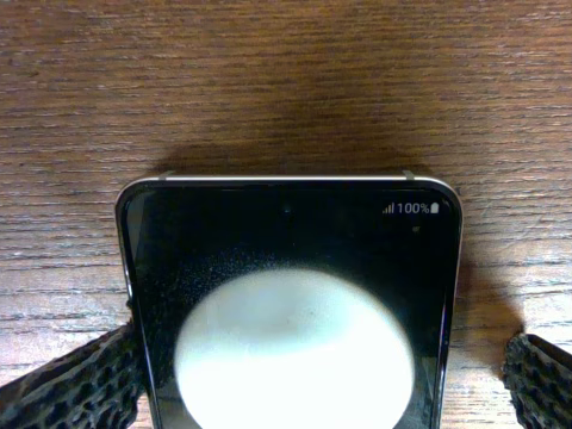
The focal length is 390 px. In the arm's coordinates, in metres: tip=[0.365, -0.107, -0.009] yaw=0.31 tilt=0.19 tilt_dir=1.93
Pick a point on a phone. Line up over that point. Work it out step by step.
Phone: pixel (291, 269)
Where the gripper would land: (331, 352)
Error right in the picture ≈ -0.009 m
Error up in the picture ≈ 0.025 m
Picture right, in the arm's axes = (cos(yaw), sin(yaw)) = (cos(0.31), sin(0.31)) = (0.952, 0.305)
Picture up, in the arm's axes = (-sin(yaw), cos(yaw)) = (-0.305, 0.952)
Move = error right · picture right + error up · picture up = -0.009 · (0.952, 0.305) + 0.025 · (-0.305, 0.952) = (-0.016, 0.021) m
New position = tip + move = (0.365, -0.107) + (-0.016, 0.021) = (0.349, -0.086) m
Distance to move = √((-0.016)² + 0.021²) = 0.026 m
Lined up before moving (within 0.02 m)? 0.026 ≥ 0.02, so no
